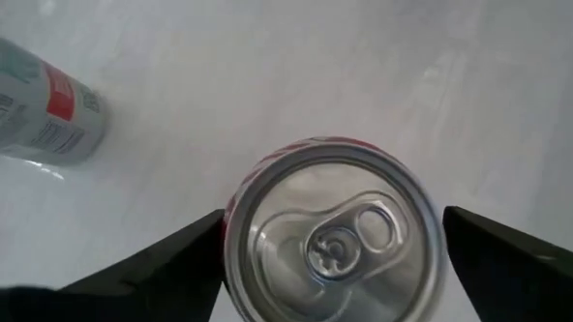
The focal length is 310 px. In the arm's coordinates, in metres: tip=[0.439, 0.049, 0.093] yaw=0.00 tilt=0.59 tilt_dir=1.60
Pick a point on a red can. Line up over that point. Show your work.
Red can: pixel (329, 243)
Spot straight below the gripper: (338, 228)
Gap right in the image ≈ -0.004 m
Gap up in the image ≈ -0.006 m
Image right, in the arm's axes = (cos(yaw), sin(yaw)) = (cos(0.00), sin(0.00)) = (1.000, 0.000)
Image up, in the arm's axes = (-sin(yaw), cos(yaw)) = (0.000, 1.000)
Move = gap right × image right + gap up × image up = -0.004 × (1.000, 0.000) + (-0.006) × (0.000, 1.000) = (-0.004, -0.006) m
Target = tip + move = (0.439, 0.049) + (-0.004, -0.006) = (0.435, 0.043) m
Length of the move = √((-0.004)² + (-0.006)²) = 0.007 m
Lined up before moving (within 0.02 m)? 0.007 < 0.02, so yes
